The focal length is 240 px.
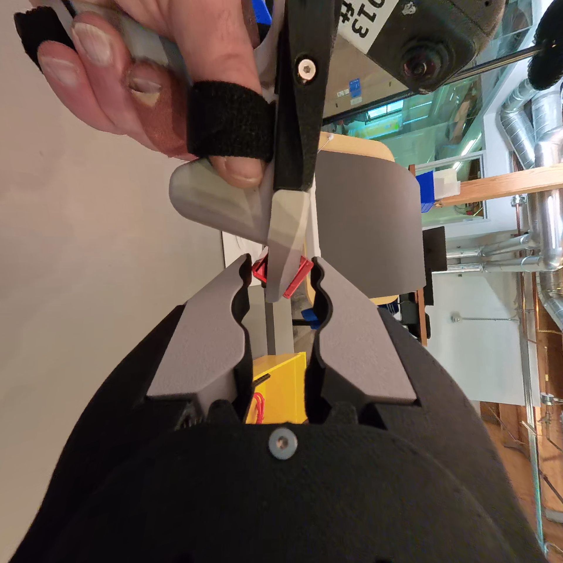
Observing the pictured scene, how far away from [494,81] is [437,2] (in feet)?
15.932

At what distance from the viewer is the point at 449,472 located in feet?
0.160

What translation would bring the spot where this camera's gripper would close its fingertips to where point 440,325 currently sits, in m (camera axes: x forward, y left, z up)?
(3.956, -2.766, -0.777)

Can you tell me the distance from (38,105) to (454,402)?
0.366m

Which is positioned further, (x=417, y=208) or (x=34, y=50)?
(x=417, y=208)

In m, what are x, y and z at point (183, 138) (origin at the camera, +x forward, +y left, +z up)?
(0.112, 0.047, 0.068)

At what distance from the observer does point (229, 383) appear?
6.9 cm

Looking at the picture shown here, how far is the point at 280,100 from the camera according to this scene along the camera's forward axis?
0.280ft

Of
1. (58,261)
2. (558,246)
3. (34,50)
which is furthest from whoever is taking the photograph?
(558,246)

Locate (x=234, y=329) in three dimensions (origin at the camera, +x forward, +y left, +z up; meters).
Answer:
(0.082, 0.016, -0.017)

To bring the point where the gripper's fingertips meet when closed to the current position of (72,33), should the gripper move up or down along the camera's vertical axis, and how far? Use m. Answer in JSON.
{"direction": "up", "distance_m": 0.076}

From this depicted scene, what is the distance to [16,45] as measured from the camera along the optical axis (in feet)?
0.677

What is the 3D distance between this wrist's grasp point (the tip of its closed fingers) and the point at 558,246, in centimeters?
341.1

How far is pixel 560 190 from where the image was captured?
225.3 cm

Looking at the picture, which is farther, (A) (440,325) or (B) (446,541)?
(A) (440,325)

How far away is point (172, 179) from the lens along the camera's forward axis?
0.323 feet

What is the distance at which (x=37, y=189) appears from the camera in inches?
8.38

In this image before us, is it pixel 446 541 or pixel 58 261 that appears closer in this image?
pixel 446 541

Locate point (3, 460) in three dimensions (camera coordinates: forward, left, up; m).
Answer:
(0.183, 0.215, -0.139)

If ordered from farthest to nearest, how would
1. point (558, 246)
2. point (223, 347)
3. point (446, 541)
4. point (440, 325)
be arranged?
1. point (440, 325)
2. point (558, 246)
3. point (223, 347)
4. point (446, 541)

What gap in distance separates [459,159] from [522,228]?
4.208 ft

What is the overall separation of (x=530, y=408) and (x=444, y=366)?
115.0 cm

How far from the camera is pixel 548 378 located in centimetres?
306.1

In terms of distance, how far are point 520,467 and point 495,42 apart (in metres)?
7.012

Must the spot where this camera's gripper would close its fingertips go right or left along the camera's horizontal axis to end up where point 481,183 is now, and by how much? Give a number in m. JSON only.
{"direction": "right", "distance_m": 1.936}

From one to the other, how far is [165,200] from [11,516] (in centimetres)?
34.2

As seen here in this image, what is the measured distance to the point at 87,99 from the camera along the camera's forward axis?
101 mm
